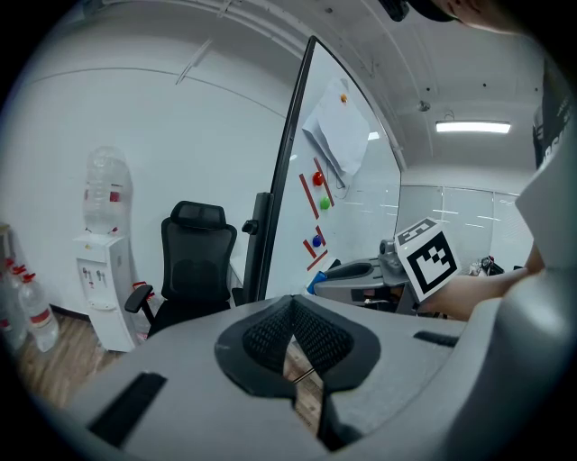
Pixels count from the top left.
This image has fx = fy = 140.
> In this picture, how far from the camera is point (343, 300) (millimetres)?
168 mm
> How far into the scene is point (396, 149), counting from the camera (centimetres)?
184.1 cm
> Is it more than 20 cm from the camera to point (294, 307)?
no
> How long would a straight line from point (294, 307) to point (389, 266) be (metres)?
0.134 m
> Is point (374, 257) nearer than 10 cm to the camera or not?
no
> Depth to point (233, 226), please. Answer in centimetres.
93.9 cm
